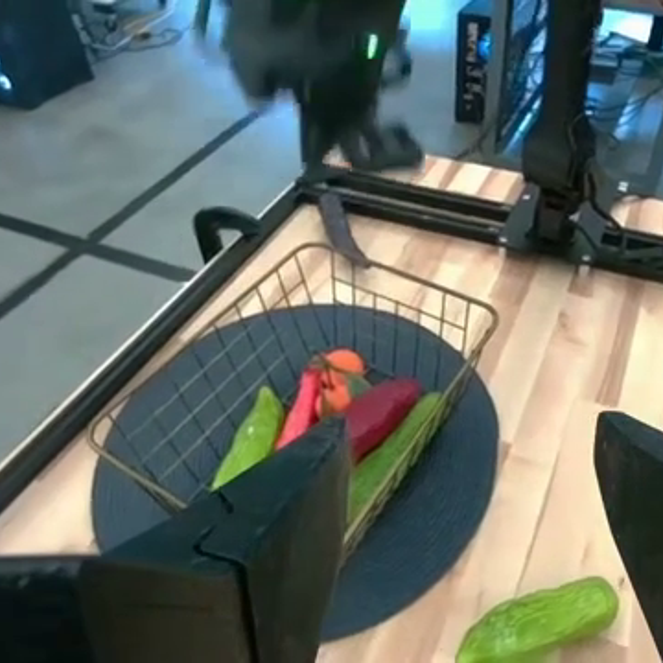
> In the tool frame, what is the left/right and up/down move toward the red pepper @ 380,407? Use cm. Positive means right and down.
[-4.4, 19.0]
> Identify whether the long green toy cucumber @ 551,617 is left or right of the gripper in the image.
right
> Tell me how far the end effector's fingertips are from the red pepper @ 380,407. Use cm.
43.9
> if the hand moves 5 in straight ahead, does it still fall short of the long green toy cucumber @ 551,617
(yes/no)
yes
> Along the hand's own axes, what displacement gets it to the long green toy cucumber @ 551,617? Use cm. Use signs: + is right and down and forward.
[8.6, 27.8, 23.6]
